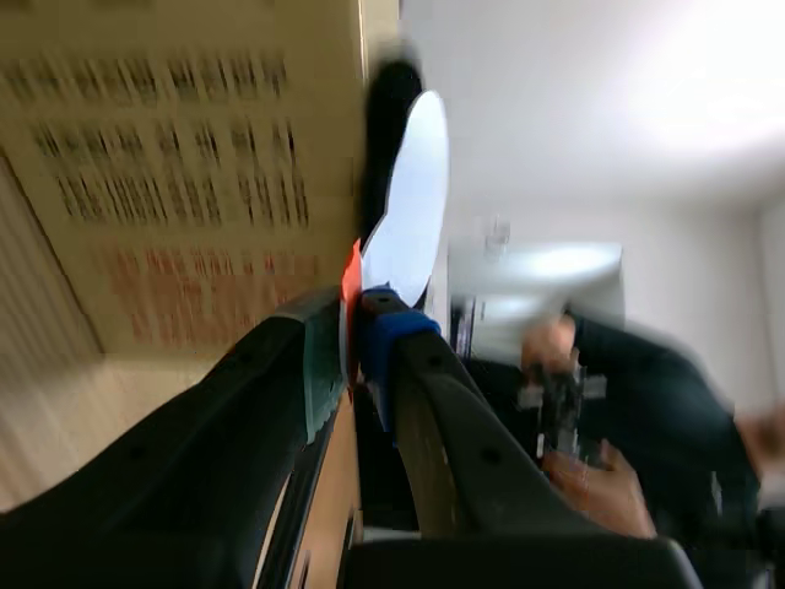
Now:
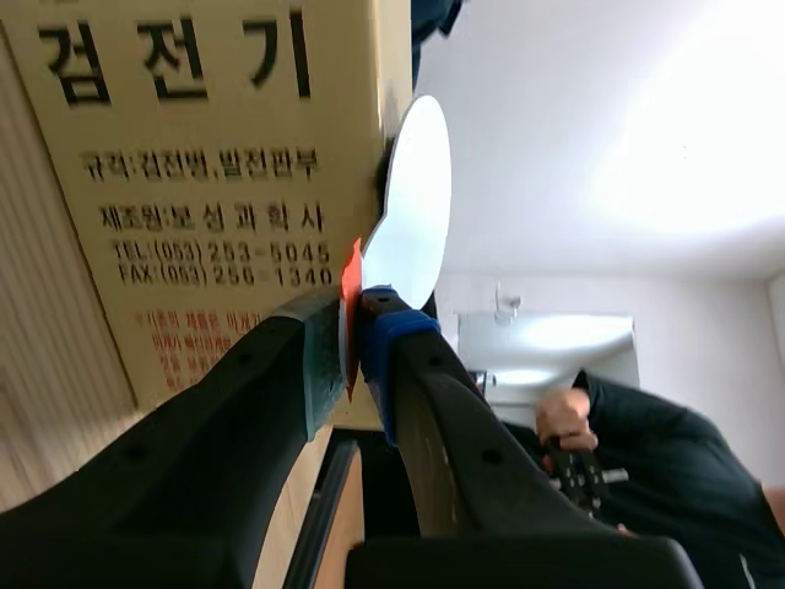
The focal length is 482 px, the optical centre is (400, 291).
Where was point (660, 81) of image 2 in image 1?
out of view
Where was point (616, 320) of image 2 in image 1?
[605, 249]
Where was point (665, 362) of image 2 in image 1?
[651, 291]
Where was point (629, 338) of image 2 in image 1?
[618, 265]
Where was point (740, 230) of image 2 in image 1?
[737, 157]
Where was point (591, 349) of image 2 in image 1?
[579, 275]
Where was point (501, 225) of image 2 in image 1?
[493, 150]
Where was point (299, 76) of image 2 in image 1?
out of view
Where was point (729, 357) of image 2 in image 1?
[714, 286]
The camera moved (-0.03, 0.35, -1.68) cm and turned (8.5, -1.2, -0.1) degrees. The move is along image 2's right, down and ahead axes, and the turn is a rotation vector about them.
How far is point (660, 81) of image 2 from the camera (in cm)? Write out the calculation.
Match in image 1: out of view, so can't triangulate
Depth by eye ~ 121.1 cm
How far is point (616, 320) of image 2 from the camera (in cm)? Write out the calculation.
Match in image 1: (605, 249)
Lens distortion: small
Without the rotation = (605, 249) rotated by (-8.5, 1.2, 0.1) degrees = (617, 321)
Parallax in x = 617 - 616 = 1 px, too small to triangulate
Depth by eye ~ 237.5 cm
